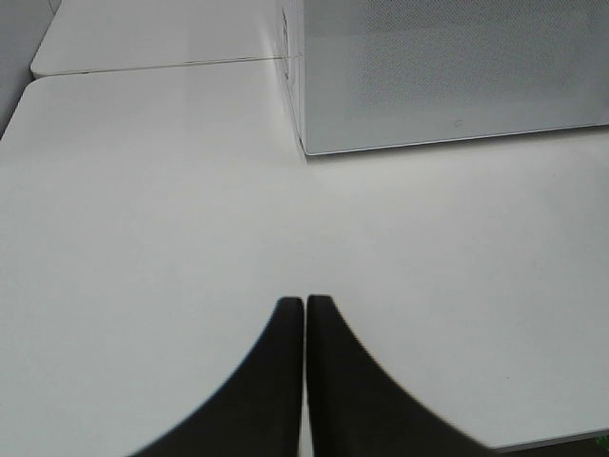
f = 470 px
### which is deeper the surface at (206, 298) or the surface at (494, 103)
the surface at (494, 103)

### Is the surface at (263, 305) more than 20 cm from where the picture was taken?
yep

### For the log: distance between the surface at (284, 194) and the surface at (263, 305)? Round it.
13 cm

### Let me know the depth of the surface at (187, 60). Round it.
68 cm

